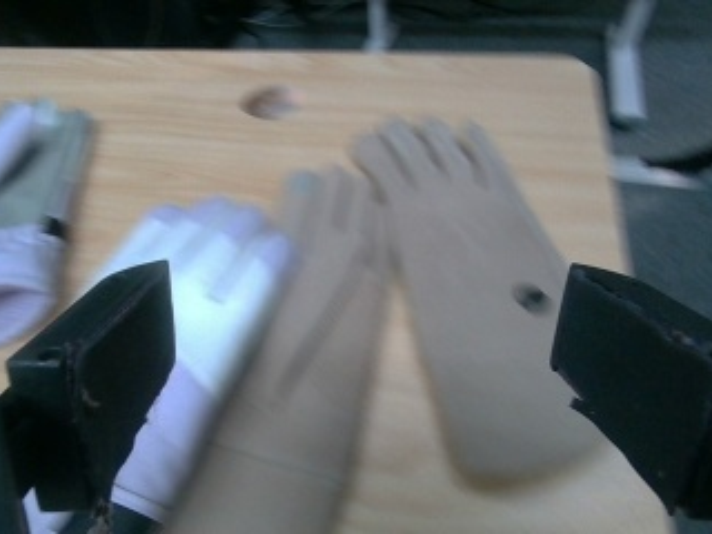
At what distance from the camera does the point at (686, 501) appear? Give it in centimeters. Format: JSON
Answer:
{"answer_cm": 7.1}
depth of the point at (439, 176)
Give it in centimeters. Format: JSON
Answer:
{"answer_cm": 29.8}
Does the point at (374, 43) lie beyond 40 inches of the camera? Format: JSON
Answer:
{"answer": true}
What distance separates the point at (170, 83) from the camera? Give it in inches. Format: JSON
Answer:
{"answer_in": 17.0}
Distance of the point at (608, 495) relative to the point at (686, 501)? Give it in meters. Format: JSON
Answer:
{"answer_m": 0.150}
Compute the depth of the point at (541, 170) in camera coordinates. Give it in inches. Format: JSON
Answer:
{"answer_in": 12.8}
